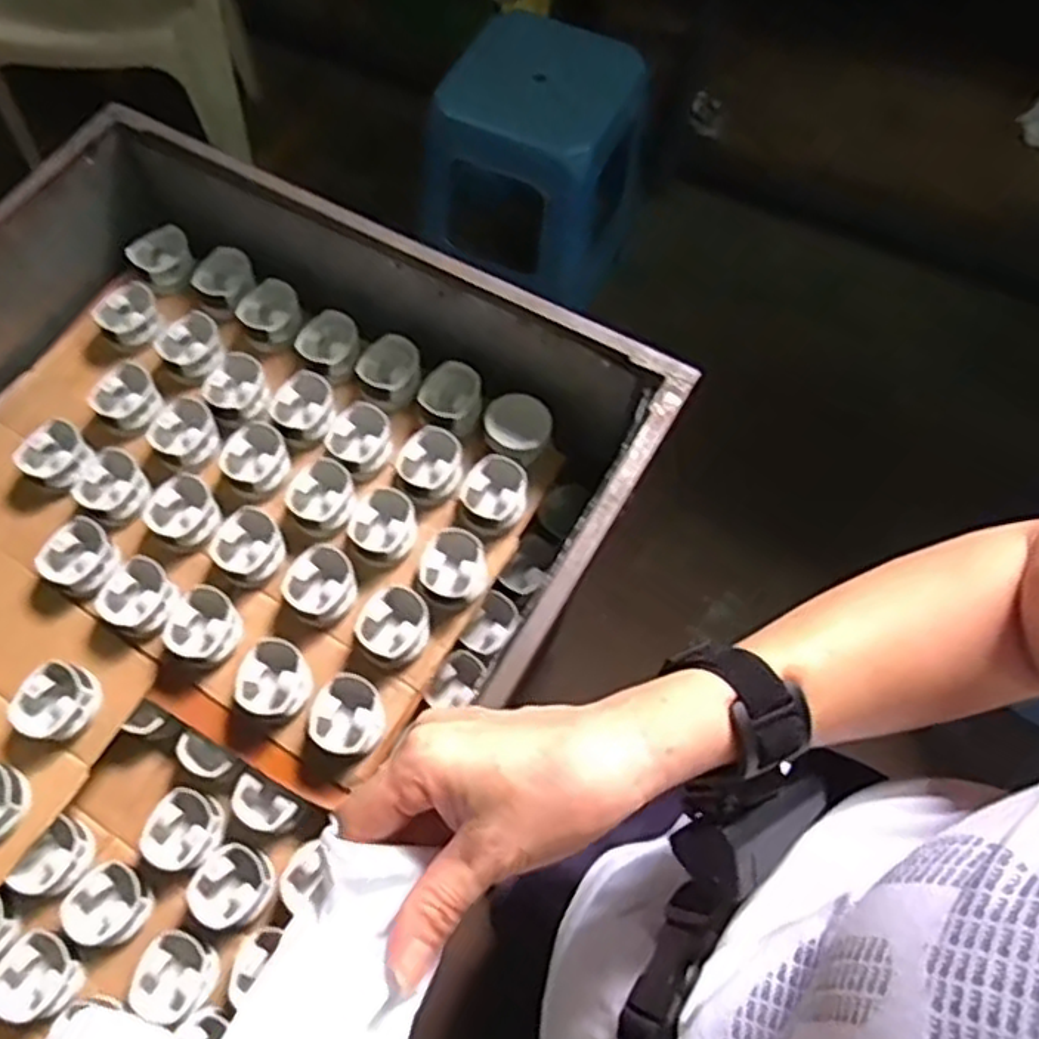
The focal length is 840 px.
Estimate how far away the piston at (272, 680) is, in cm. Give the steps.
Edges: (272, 637), (272, 722)
Actual size ≈ 8.9 cm
Size in pixels = 722 − 637 = 85 px
Depth = focal length × actual size / size in pixels = 840 × 8.9 / 85 = 88.0 cm
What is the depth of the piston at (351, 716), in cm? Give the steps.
Edges: (346, 672), (346, 759)
Actual size ≈ 8.8 cm
Size in pixels = 759 − 672 = 87 px
Depth = focal length × actual size / size in pixels = 840 × 8.8 / 87 = 85.0 cm
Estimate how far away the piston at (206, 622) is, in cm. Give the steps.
Edges: (221, 591), (181, 662)
Actual size ≈ 8.8 cm
Size in pixels = √((221 − 181)² + (662 − 591)²) = 81 px
Depth = focal length × actual size / size in pixels = 840 × 8.8 / 81 = 91.3 cm
